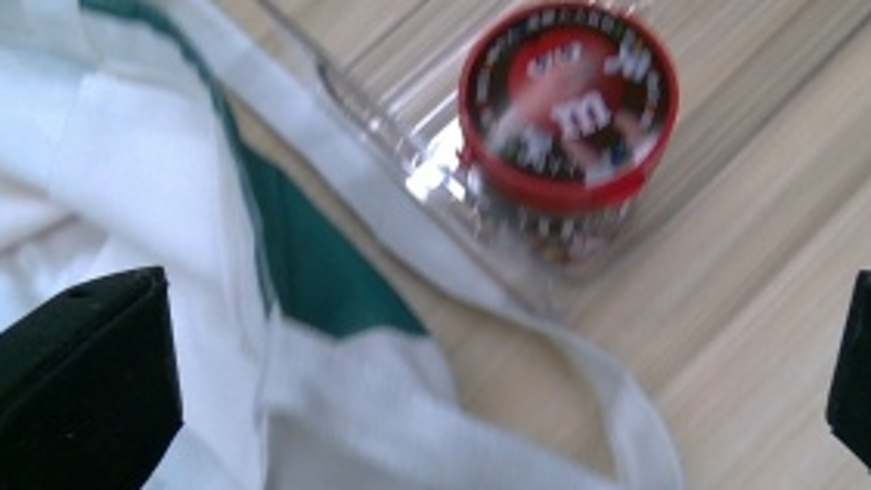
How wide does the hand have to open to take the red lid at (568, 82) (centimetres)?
6.2
